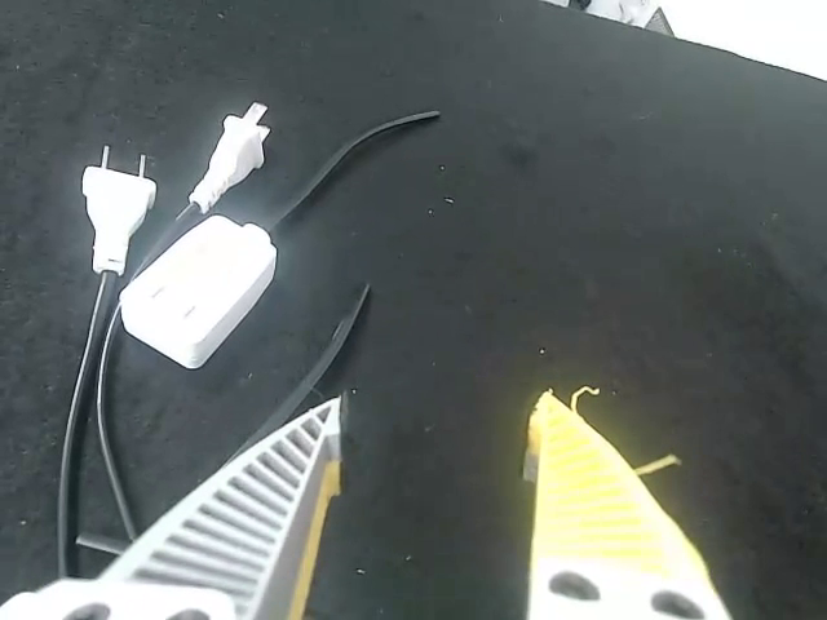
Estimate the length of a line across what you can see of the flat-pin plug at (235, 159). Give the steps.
Physical span ≈ 1.8 cm
Edges: (215, 150), (255, 168)
Apparent span = √((255 - 215)² + (168 - 150)²) = 44 px
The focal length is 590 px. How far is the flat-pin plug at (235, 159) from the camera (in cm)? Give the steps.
Depth = focal length × physical span / apparent span = 590 × 1.8 / 44 = 24.1 cm
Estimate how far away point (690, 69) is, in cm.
38.9
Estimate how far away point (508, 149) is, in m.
0.298
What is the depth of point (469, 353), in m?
0.225
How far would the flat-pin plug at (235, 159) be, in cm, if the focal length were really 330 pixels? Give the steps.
Depth = focal length × physical span / apparent span = 330 × 1.8 / 44 = 13.5 cm
